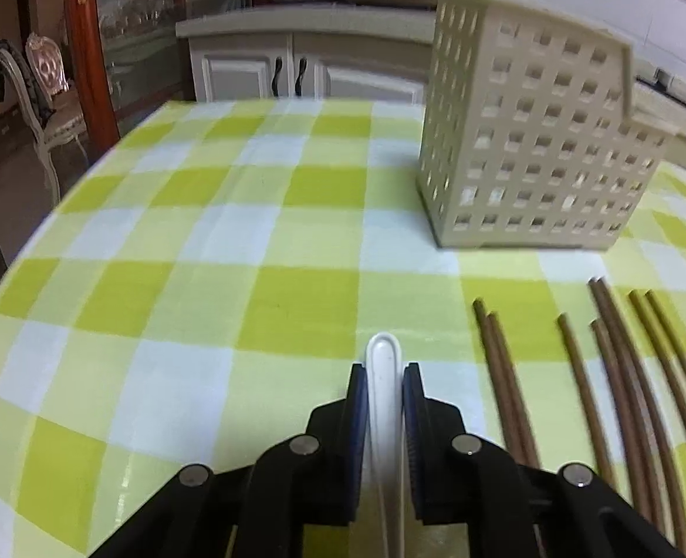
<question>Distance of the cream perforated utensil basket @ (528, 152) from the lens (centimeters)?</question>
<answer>The cream perforated utensil basket @ (528, 152) appears at a camera distance of 16.1 cm.</answer>
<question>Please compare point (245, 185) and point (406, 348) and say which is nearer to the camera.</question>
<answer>Of point (245, 185) and point (406, 348), nearest the camera position is point (406, 348).</answer>
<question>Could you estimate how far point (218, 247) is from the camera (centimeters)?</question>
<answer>From where the picture was taken, point (218, 247) is about 21.6 cm away.</answer>
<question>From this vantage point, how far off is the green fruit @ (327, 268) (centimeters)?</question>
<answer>This photo doesn't show any green fruit.</answer>
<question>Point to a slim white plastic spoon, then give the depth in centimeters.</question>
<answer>(382, 352), 13.9 cm</answer>
